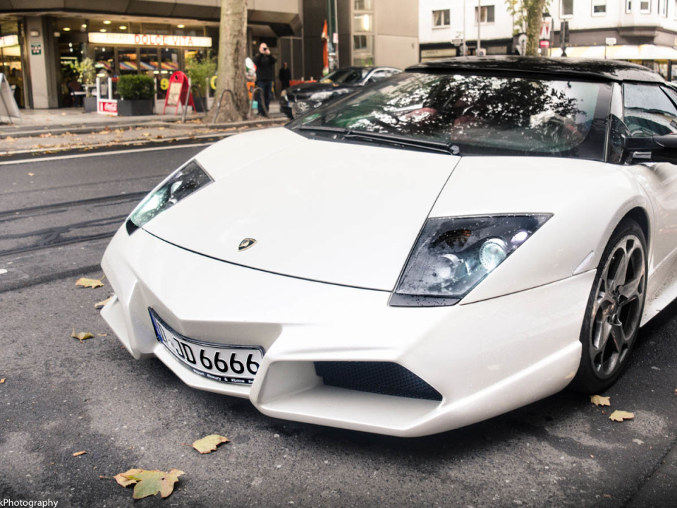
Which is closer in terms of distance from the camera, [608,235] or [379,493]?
[379,493]

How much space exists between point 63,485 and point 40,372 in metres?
0.93

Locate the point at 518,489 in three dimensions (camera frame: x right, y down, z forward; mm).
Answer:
(538, 703, 2178)

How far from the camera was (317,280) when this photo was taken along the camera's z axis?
2298 mm

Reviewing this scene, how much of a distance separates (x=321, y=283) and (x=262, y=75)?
55.4 feet

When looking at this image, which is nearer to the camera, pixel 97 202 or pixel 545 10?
pixel 97 202

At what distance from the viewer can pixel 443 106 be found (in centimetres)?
334

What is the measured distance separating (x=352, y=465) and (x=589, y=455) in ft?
2.57

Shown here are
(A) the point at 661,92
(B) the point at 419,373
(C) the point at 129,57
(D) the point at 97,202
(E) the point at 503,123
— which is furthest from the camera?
(C) the point at 129,57

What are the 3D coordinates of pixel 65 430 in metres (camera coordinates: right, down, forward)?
(-0.92, 0.59, 2.53)

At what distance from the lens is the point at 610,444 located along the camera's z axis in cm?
245

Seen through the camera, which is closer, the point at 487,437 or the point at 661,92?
the point at 487,437

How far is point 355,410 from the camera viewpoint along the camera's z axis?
223 centimetres

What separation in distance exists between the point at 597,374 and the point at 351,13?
115 feet

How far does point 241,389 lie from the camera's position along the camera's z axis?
2388 mm

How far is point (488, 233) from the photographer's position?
233 centimetres

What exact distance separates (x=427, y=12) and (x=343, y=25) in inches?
920

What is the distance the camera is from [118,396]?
9.14ft

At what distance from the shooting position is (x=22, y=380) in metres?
2.94

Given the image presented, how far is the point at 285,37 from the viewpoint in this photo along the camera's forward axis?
103 ft

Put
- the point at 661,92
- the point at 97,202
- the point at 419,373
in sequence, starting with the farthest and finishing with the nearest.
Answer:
1. the point at 97,202
2. the point at 661,92
3. the point at 419,373

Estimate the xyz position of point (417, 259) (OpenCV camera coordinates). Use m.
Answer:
(0.25, 0.02, 2.29)

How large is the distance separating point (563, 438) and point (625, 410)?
0.37 m
